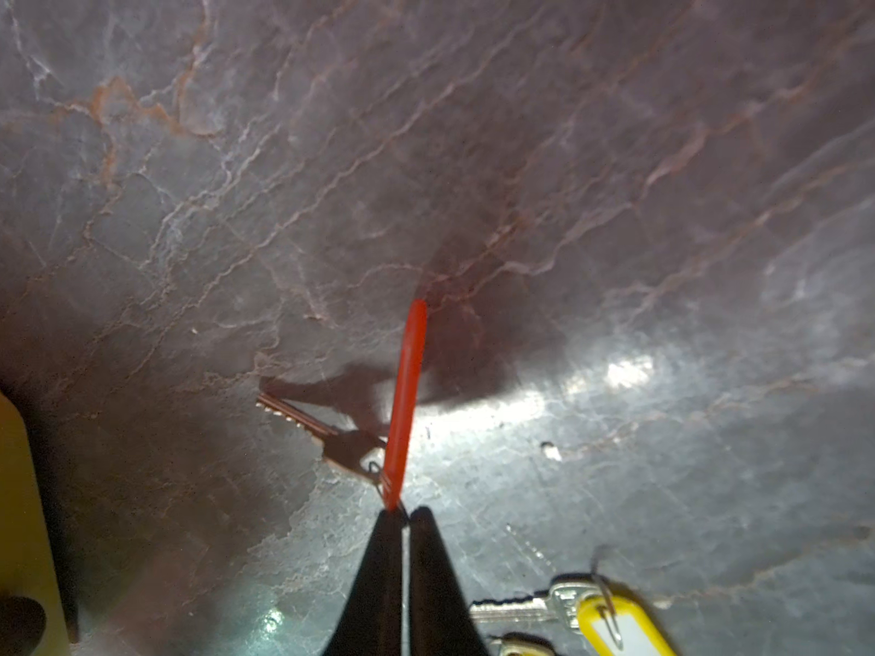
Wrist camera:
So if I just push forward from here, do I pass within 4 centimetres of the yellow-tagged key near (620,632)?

no

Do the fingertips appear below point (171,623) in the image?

No.

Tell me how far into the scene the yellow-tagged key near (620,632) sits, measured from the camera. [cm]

The yellow-tagged key near (620,632) has a depth from the camera of 12.5 centimetres.

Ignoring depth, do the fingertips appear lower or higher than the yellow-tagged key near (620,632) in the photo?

The fingertips are higher in the photo.

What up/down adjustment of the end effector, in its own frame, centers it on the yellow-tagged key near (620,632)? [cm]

The up/down offset of the yellow-tagged key near (620,632) from the tool axis, in the gripper's frame, is 5.6 centimetres down.

